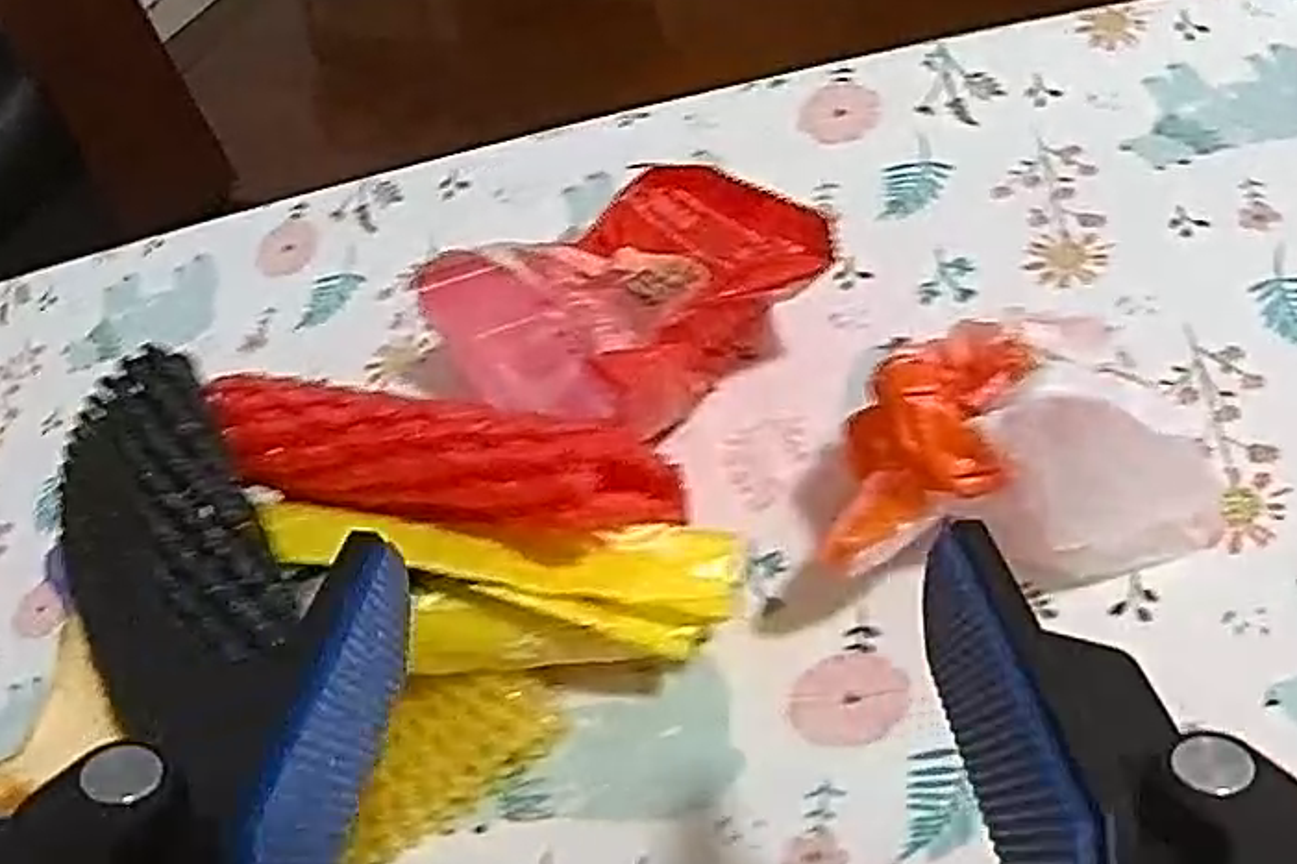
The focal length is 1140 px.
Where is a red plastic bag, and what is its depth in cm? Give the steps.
Pixel: (628, 317)
Edges: (461, 380), (831, 229)
Span in pixels = sqrt((831 - 461)**2 + (380 - 229)**2) = 400 px
Real span ~ 9.5 cm
Depth = focal length * real span / span in pixels = 1140 * 9.5 / 400 = 27.1 cm
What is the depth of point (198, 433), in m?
0.198
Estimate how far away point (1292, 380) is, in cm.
22.3
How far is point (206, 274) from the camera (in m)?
0.372
